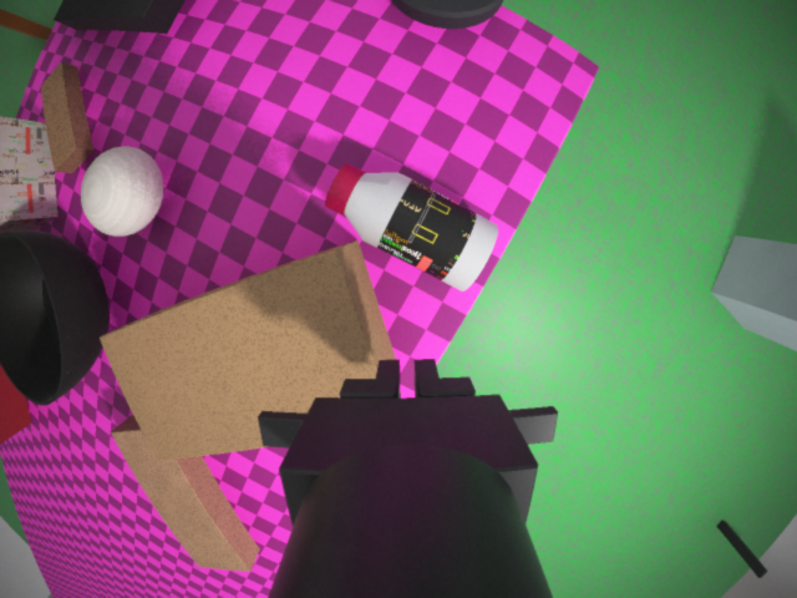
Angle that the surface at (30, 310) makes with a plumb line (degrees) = 22
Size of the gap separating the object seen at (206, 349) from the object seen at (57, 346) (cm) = 5
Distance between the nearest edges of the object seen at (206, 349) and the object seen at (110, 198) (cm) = 6
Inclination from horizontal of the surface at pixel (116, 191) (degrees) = 37
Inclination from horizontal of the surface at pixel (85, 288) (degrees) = 76
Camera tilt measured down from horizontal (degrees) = 78
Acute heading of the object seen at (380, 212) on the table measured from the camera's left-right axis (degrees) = 27
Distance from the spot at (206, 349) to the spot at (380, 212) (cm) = 12
